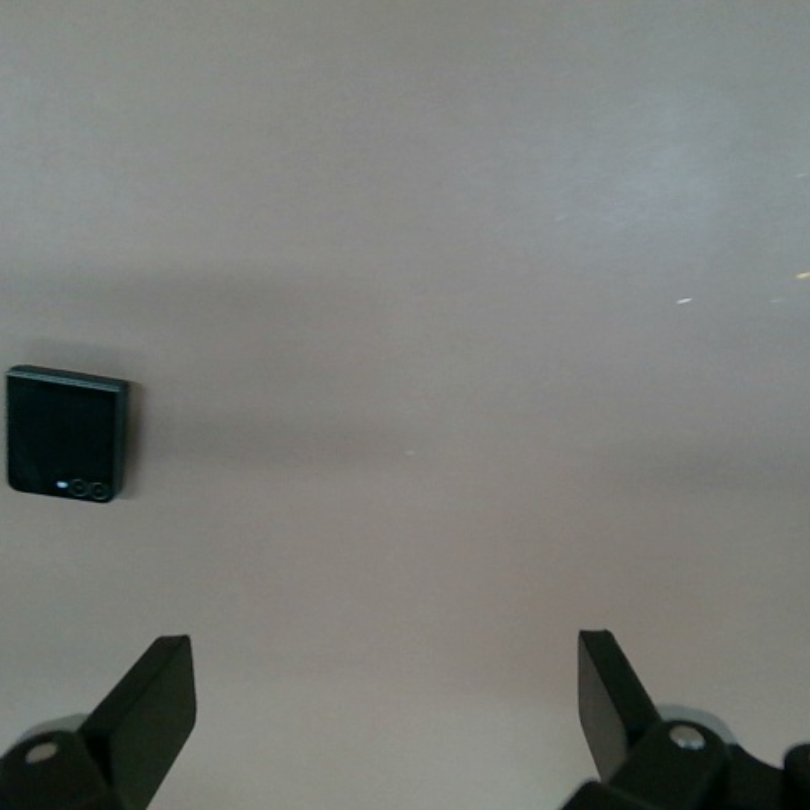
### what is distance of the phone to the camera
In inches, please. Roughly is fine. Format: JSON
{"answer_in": 16}

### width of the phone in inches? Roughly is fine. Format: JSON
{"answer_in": 3}

